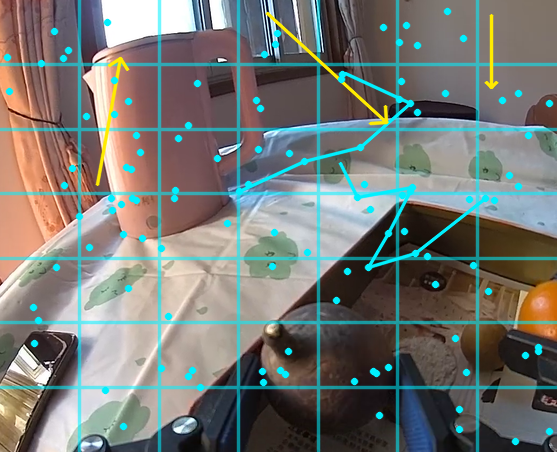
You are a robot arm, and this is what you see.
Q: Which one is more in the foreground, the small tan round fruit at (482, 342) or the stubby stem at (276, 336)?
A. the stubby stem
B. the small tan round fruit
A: A.
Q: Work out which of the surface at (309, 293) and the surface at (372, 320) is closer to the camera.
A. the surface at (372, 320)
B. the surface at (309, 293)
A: B.
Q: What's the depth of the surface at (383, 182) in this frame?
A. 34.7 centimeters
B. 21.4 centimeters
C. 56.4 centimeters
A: A.
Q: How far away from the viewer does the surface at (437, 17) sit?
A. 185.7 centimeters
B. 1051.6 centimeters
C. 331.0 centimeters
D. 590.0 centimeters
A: A.
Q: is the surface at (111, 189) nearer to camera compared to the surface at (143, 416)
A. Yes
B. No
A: B.
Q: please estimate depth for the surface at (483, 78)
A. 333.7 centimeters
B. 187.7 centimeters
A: B.
